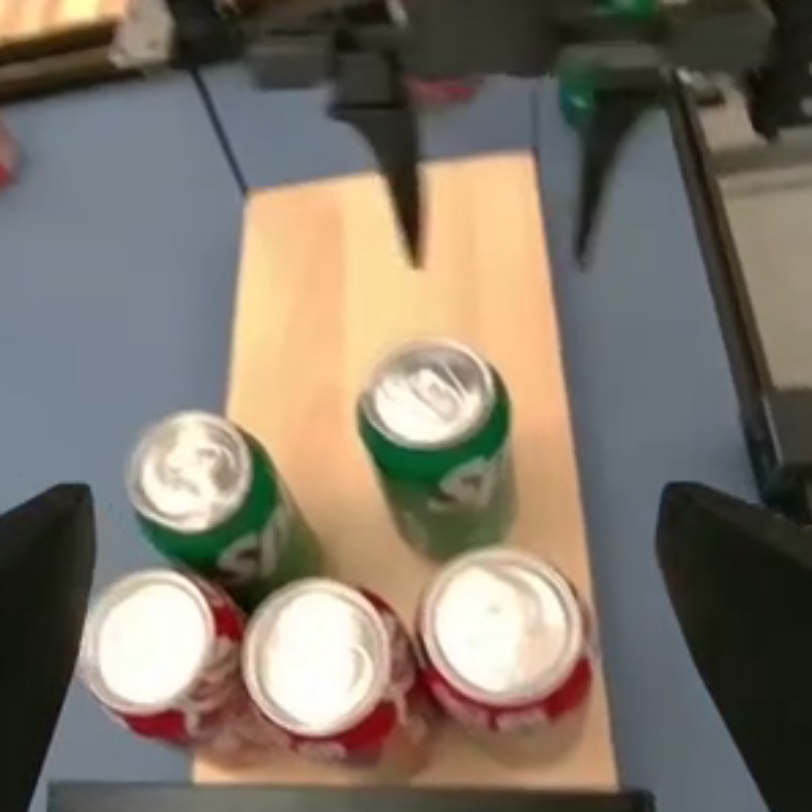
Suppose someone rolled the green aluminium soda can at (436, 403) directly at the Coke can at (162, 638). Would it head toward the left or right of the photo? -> left
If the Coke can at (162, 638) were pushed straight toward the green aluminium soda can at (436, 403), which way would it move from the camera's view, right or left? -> right
